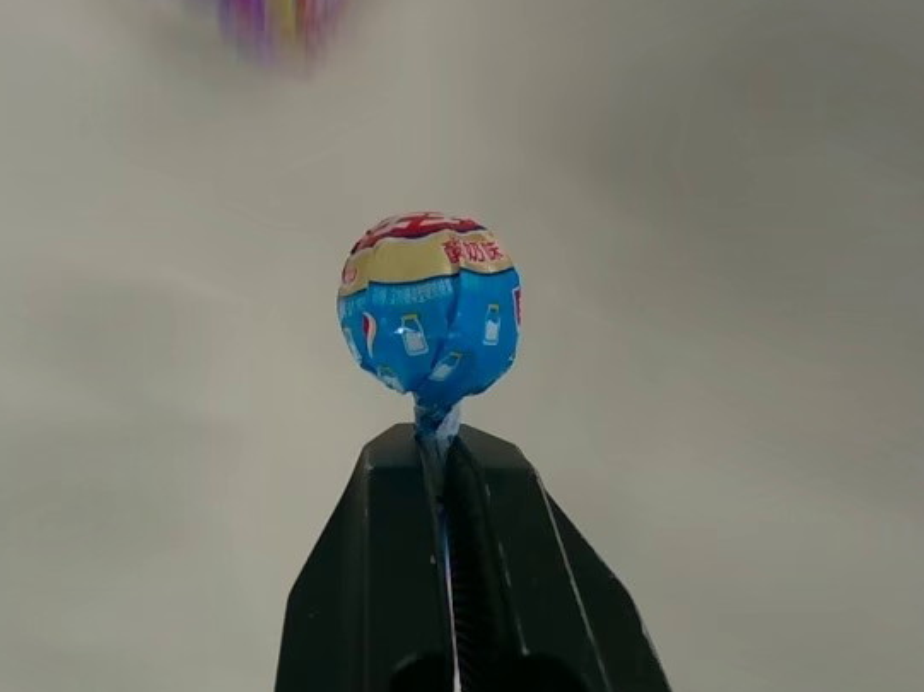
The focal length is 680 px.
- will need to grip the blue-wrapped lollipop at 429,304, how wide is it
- About 1.0 inches.
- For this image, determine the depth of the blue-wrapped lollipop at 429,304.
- About 3.5 inches.
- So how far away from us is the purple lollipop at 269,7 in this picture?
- About 6.4 inches.
